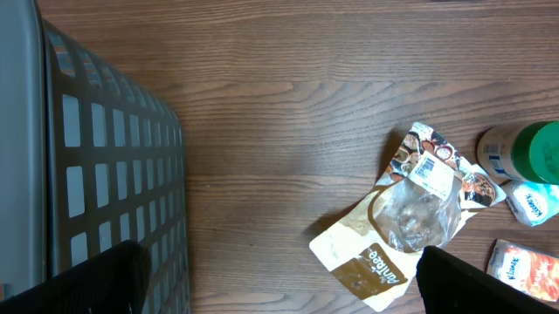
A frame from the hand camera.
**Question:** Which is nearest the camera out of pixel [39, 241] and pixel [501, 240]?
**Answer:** Pixel [39, 241]

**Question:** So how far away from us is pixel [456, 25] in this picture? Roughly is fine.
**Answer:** 360 mm

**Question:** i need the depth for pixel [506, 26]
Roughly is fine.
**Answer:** 357 mm

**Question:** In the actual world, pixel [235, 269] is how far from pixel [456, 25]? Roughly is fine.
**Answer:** 432 mm

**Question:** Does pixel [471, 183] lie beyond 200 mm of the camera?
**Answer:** Yes

